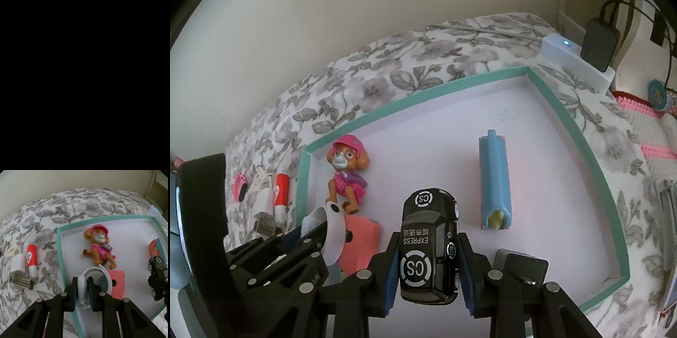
Prompt: Depth check: which is nearer the camera, the flowered bedspread near (82,202) or the coral block near (117,283)?
Response: The coral block.

Prompt: Depth check: which is nearer the camera, the pink-capped toy dog near (100,246) or the white smartwatch near (82,286)?
Response: The white smartwatch.

Prompt: Depth check: which is nearer the camera, the teal-rimmed box near (59,252) or the spot at pixel (26,236)?
Response: The teal-rimmed box near (59,252).

Prompt: Depth check: which is nearer the camera, the gold patterned bar near (22,282) or the spot at pixel (71,210)?
Response: The gold patterned bar near (22,282).

